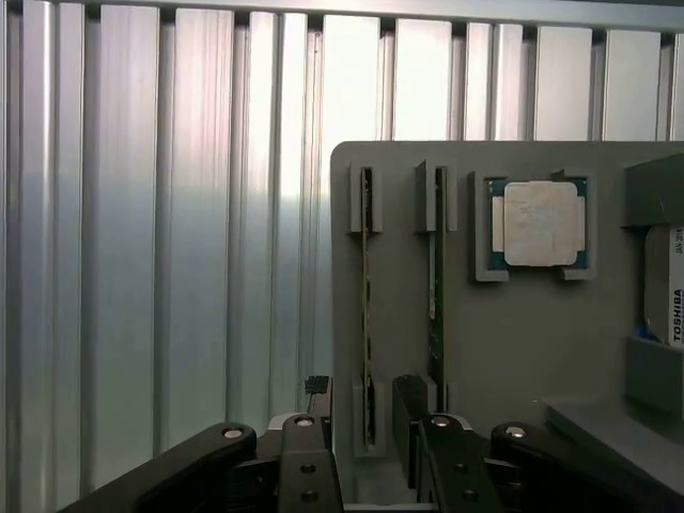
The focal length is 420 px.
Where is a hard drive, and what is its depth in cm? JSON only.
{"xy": [667, 288], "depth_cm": 20.8}
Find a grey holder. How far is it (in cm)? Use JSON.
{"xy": [514, 343], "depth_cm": 22.8}
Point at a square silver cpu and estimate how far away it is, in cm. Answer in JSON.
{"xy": [538, 222], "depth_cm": 21.4}
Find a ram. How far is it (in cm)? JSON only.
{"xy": [367, 288], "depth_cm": 21.8}
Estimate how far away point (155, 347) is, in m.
0.231
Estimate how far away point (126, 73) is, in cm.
22.8
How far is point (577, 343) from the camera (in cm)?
22.9
